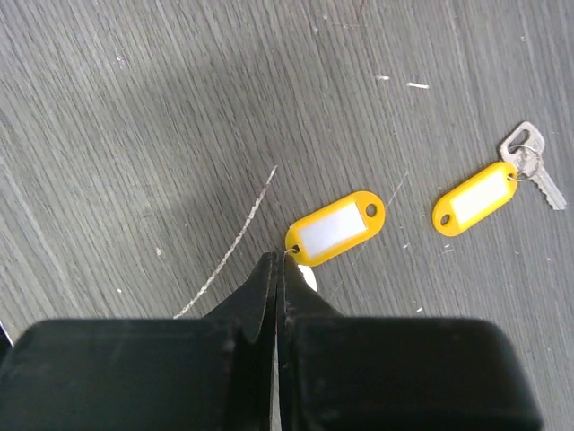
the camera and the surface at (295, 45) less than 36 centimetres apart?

Yes

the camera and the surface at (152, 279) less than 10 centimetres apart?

No

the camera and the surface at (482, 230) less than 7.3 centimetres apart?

No

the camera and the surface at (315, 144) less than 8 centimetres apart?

No

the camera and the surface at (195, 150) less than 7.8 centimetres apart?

No

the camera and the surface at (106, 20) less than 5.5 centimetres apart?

No

